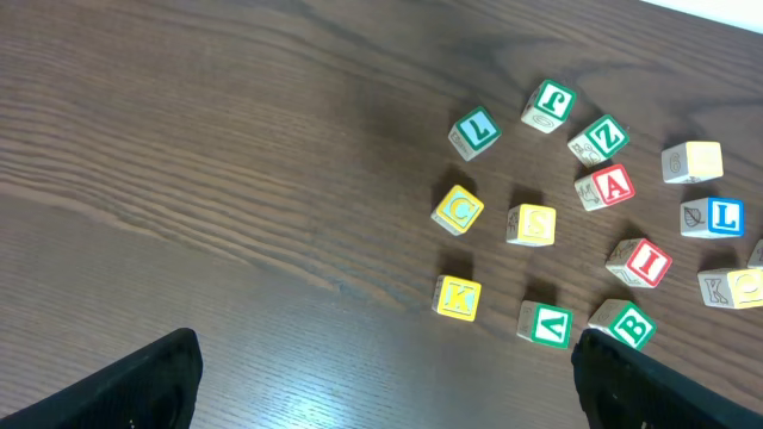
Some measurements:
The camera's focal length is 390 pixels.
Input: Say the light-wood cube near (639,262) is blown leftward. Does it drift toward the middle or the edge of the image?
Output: The middle
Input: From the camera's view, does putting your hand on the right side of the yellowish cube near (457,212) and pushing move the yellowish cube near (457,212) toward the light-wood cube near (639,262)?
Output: No
